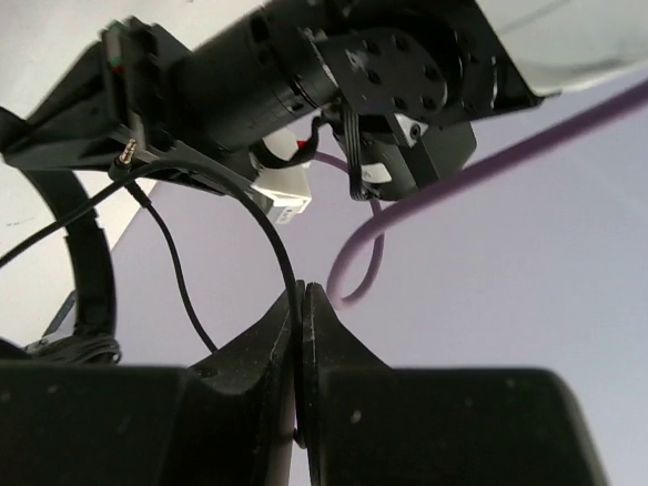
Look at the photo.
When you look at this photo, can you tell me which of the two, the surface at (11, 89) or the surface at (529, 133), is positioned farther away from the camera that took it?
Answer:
the surface at (529, 133)
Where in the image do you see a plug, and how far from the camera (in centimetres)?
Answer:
(131, 148), 19 cm
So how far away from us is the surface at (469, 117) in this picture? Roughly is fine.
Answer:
15 cm
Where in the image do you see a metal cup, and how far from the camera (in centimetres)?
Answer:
no metal cup in view
